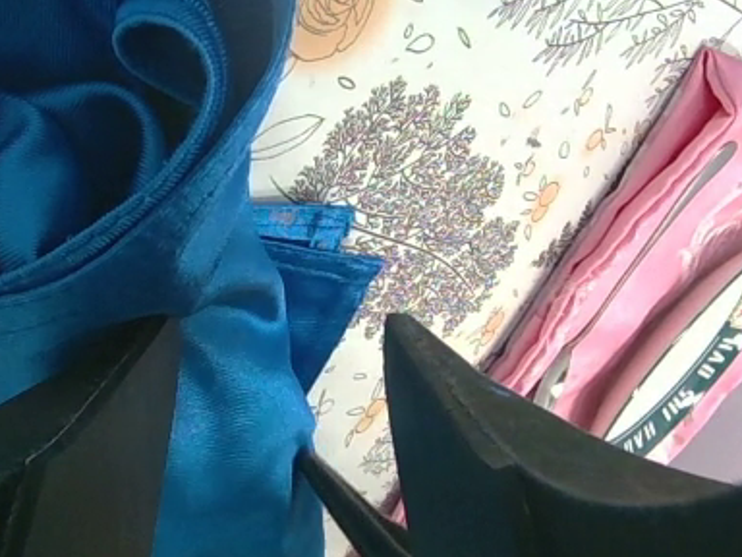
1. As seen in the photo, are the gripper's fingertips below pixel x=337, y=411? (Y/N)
N
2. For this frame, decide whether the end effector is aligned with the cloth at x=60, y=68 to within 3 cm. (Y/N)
N
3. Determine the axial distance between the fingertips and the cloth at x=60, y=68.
About 1.3 cm
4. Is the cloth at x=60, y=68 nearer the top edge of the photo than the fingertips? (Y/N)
Y
